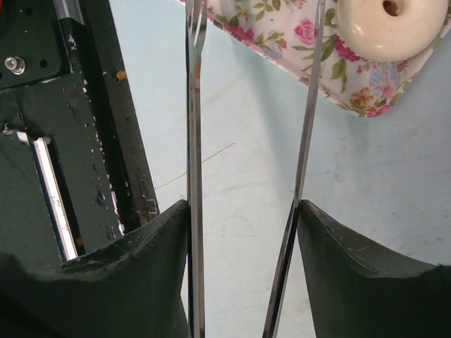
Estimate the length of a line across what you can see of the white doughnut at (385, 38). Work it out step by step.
Real size: about 6.3 cm
Edges: (339, 30), (439, 30)
Apparent size = 439 - 339 = 100 px
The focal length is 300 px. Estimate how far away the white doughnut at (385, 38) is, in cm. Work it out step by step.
Depth = focal length * real size / apparent size = 300 * 6.3 / 100 = 18.9 cm
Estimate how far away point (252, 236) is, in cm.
25.2
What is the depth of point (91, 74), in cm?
24.9
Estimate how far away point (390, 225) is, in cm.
24.1
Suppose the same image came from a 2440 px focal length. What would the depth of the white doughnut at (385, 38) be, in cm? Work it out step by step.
Depth = focal length * real size / apparent size = 2440 * 6.3 / 100 = 153.7 cm
